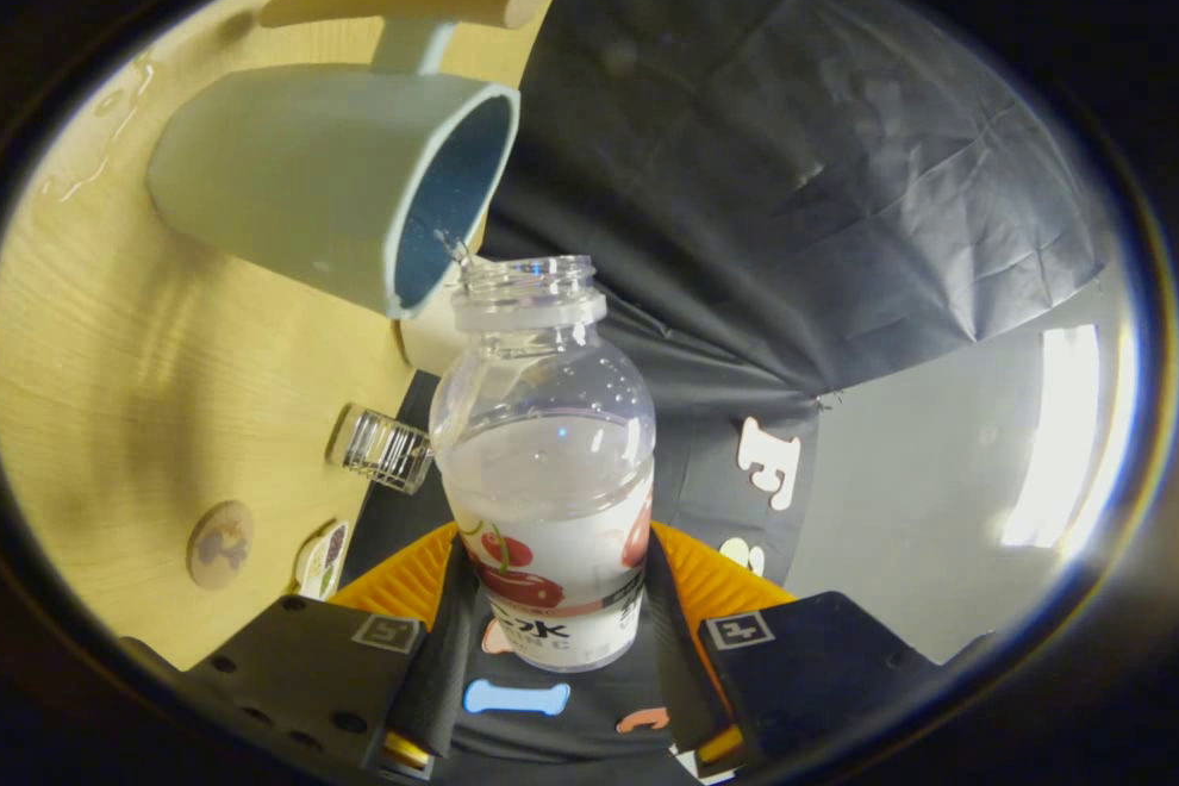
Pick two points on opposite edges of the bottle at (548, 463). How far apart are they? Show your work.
Physical size ≈ 5.7 cm
Endpoints: (437, 463), (652, 463)
Size in pixels = 652 - 437 = 215 px
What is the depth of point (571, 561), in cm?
9.6
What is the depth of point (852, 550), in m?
1.304
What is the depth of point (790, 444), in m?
1.214
